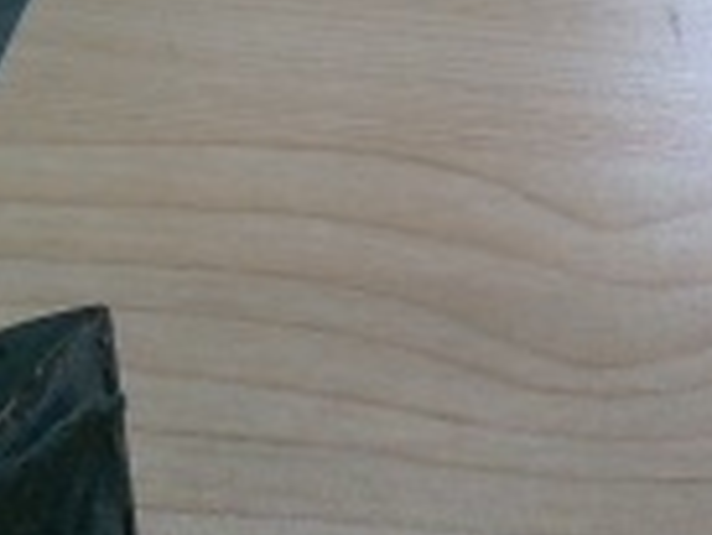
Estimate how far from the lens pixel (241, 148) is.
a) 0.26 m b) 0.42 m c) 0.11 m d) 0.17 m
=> d)
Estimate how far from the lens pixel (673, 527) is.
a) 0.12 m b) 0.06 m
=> a)
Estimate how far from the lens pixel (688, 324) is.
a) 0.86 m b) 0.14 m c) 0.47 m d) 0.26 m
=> b)
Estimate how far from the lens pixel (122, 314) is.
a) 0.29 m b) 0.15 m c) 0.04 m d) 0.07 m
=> b)
